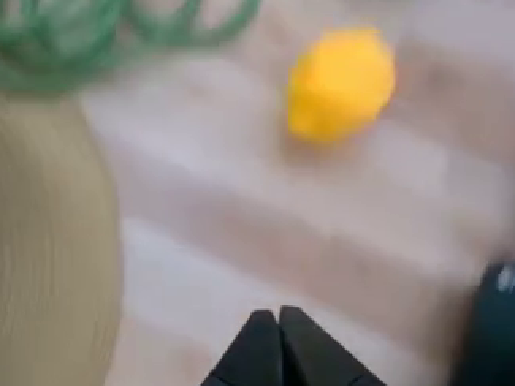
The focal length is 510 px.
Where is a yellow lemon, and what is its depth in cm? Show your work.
Position in the image: (344, 70)
Edges: (341, 30), (341, 138)
Size in the image = 138 - 30 = 108 px
True size: about 5.5 cm
Distance from the camera = focal length * true size / size in the image = 510 * 5.5 / 108 = 26.0 cm
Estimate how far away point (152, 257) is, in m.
0.268
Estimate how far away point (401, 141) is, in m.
0.293
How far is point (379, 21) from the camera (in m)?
0.304
